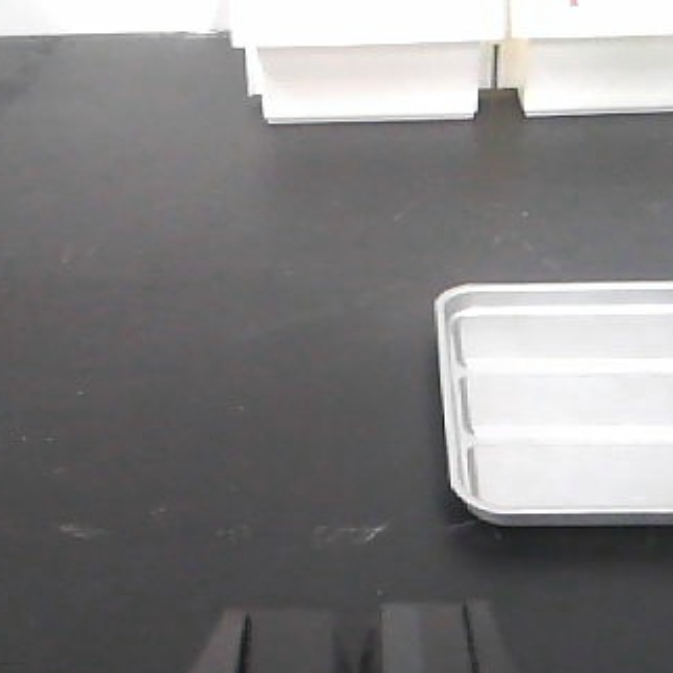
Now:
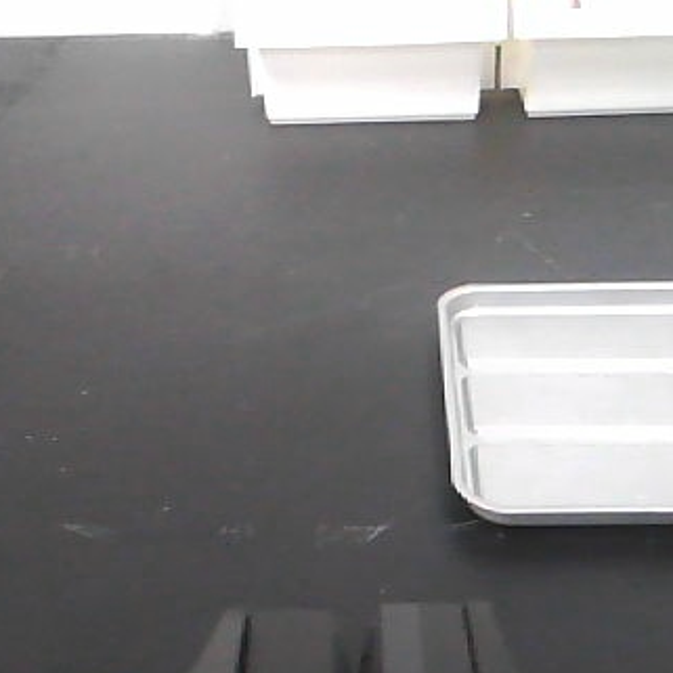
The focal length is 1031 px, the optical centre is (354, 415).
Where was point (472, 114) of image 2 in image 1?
[470, 113]
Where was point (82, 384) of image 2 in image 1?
[78, 385]
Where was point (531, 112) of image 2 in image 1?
[529, 111]
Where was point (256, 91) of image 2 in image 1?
[254, 90]
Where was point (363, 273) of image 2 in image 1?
[361, 273]
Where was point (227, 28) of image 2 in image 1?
[224, 27]
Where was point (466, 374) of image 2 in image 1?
[464, 374]
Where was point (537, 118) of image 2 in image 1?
[536, 117]
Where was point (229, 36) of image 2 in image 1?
[226, 35]
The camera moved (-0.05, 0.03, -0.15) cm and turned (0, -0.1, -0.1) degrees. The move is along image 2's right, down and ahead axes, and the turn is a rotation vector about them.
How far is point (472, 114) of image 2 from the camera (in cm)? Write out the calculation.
In image 1: (470, 113)
Lens distortion: small
Corrected for the turn = (470, 113) rotated by (0, 0.1, 0.1) degrees = (472, 113)
Parallax in y = 113 - 114 = -1 px, too small to triangulate
Depth by eye: about 62.9 cm
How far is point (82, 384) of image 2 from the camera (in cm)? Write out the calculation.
In image 1: (78, 385)
Lens distortion: small
Corrected for the turn = (78, 385) rotated by (0, 0.1, 0.1) degrees = (80, 385)
Parallax in x = 80 - 82 = -2 px, too small to triangulate
Depth by eye: about 41.3 cm
